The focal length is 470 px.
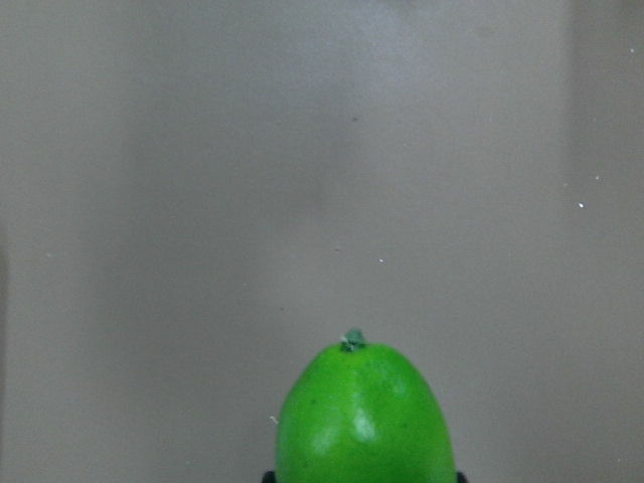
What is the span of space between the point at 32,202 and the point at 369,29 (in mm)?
270

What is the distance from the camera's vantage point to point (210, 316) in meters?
0.338

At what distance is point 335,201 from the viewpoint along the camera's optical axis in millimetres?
337

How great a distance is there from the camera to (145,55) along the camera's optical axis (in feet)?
1.077

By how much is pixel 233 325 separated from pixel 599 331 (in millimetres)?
271

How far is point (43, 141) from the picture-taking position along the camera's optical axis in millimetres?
330

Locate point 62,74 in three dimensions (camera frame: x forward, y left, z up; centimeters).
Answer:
(32.8, 18.4, 11.7)

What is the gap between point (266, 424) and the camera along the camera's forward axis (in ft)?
1.125

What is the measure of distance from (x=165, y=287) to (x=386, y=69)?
0.223 meters

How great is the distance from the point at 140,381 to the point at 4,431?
107 mm

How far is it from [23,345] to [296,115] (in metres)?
0.258

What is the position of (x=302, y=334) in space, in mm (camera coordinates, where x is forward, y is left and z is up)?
(341, 15, -69)

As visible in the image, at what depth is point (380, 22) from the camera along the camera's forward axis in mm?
331

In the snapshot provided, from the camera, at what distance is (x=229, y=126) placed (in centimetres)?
33.2

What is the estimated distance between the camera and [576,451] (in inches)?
13.75

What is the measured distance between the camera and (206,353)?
0.340 metres

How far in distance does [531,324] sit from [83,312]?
328mm

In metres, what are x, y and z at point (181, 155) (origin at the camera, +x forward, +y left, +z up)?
(0.332, 0.101, 0.060)
